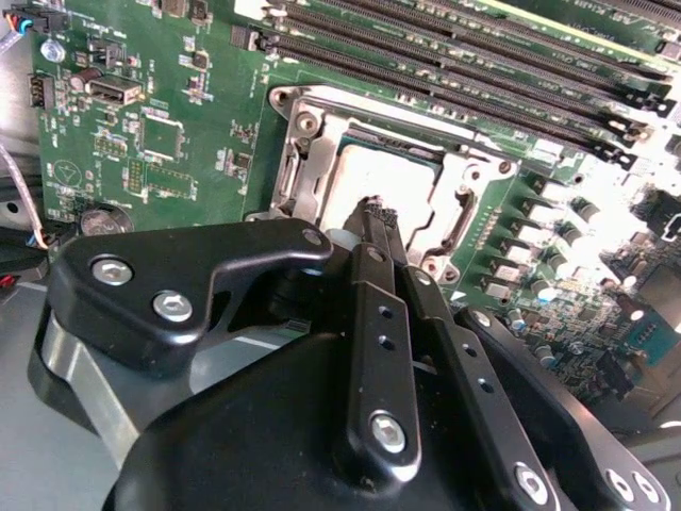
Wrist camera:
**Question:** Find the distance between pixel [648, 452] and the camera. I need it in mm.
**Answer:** Approximately 182 mm.

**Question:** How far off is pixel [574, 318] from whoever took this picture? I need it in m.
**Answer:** Around 0.211 m.

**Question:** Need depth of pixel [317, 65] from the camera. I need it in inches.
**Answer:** Estimated at 6.1 in.

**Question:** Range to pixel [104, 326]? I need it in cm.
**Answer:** Close to 6.7 cm.

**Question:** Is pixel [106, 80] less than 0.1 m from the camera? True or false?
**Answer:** False

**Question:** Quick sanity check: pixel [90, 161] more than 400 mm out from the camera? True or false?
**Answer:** False

